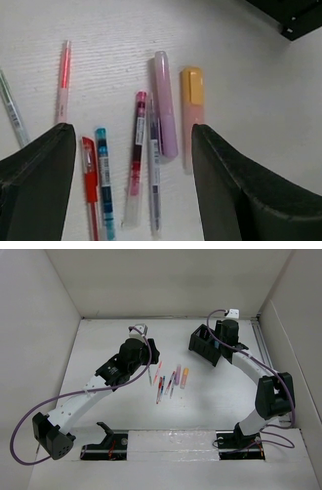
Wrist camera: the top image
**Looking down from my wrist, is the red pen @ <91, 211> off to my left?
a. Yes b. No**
a

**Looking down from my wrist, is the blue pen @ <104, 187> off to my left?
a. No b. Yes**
b

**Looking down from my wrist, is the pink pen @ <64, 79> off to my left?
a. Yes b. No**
a

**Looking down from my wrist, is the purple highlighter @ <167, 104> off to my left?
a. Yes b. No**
b

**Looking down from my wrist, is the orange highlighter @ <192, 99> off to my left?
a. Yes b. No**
b

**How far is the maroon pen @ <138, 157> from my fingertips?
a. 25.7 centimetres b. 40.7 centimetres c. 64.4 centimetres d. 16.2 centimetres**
a

